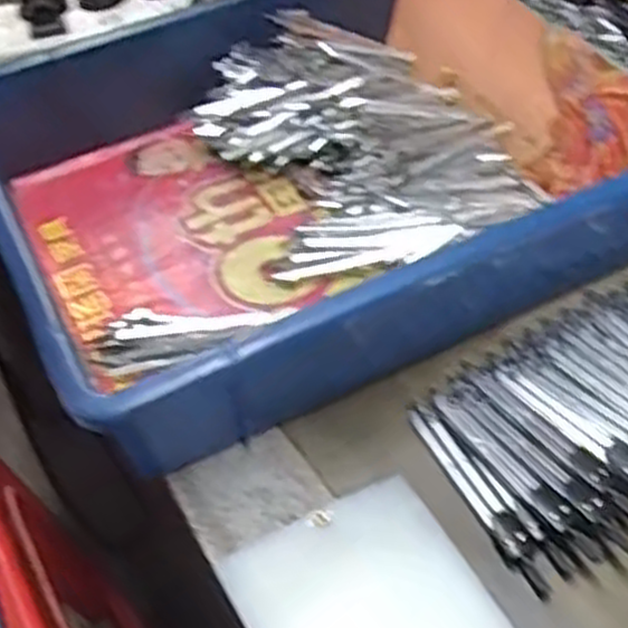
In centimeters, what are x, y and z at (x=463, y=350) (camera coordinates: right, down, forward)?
(7.7, 1.9, 45.3)

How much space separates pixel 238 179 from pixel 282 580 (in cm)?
27.2

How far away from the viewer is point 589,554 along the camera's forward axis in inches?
13.85

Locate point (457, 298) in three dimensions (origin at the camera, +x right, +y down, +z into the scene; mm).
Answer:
(71, -7, 435)

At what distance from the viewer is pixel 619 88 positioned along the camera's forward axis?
464mm

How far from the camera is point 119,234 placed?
1.756 feet

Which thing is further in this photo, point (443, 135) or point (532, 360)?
point (443, 135)

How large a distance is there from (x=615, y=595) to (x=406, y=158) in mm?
275

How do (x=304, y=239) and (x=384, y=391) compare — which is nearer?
(x=384, y=391)

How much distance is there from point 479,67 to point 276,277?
186 mm

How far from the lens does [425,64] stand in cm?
60.1

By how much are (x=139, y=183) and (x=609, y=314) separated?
0.296 meters

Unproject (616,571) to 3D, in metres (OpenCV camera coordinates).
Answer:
(0.130, 0.110, 0.363)

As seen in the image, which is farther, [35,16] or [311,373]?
[35,16]

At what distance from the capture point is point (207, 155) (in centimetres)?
57.4

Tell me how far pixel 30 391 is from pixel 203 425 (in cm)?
41.5

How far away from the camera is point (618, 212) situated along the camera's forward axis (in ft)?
1.455

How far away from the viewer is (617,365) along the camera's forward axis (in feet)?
1.365

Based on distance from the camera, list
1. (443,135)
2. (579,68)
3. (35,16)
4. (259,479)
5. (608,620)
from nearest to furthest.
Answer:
(608,620) → (259,479) → (579,68) → (443,135) → (35,16)

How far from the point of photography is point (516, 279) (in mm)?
449

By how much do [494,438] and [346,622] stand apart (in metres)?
0.110

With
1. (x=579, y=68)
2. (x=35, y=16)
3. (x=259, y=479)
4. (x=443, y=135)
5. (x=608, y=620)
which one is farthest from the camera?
(x=35, y=16)

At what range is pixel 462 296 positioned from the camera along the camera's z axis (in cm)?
43.5
